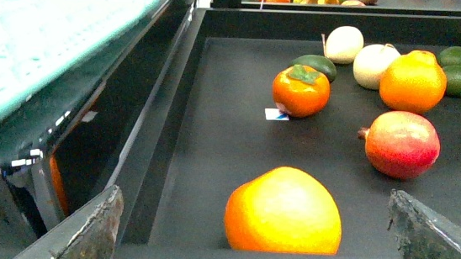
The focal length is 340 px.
A gripper closing on the pomegranate seen at [402, 138] needs an opening of about 81 mm.
The range from the camera to the pomegranate seen at [402, 138] is 376 mm.
